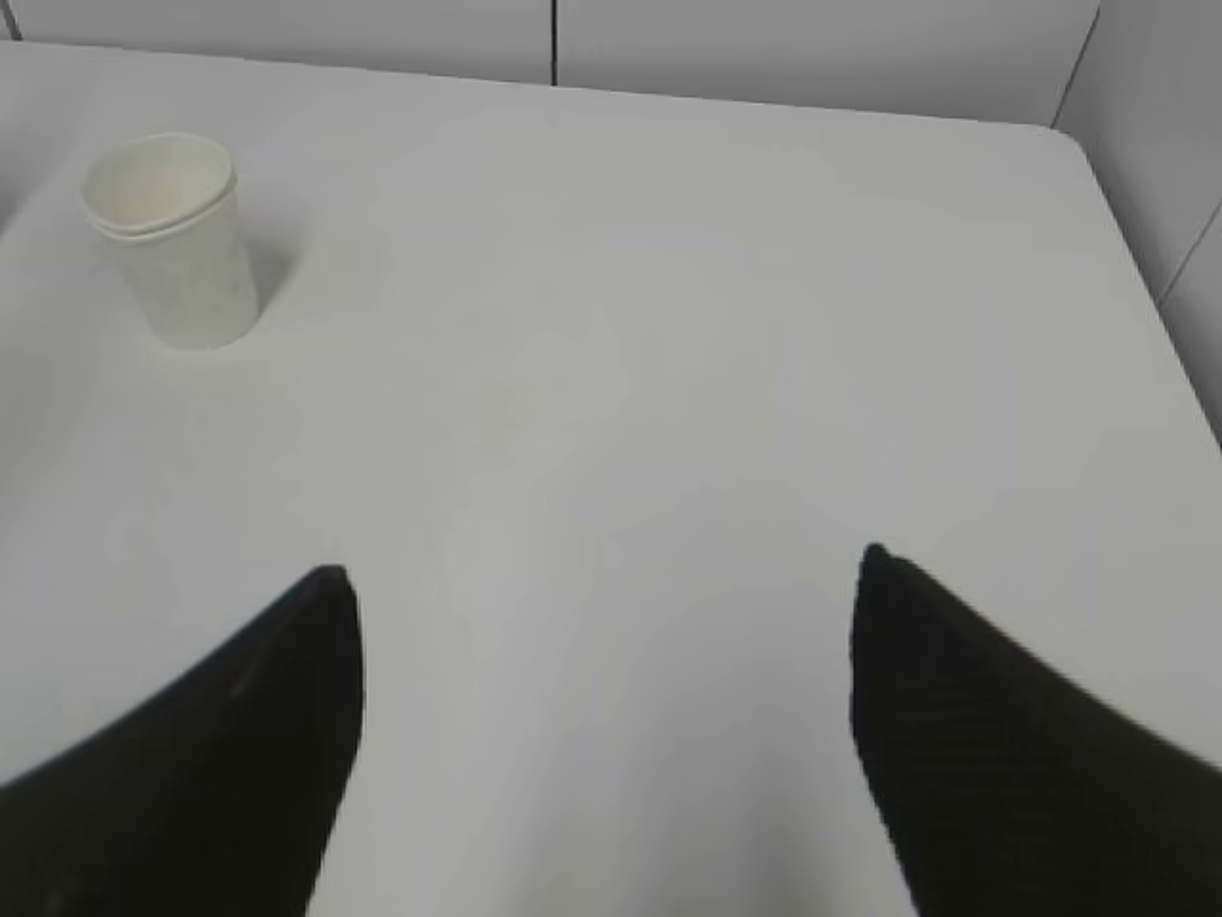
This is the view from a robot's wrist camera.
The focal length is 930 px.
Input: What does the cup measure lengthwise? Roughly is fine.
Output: 4 inches.
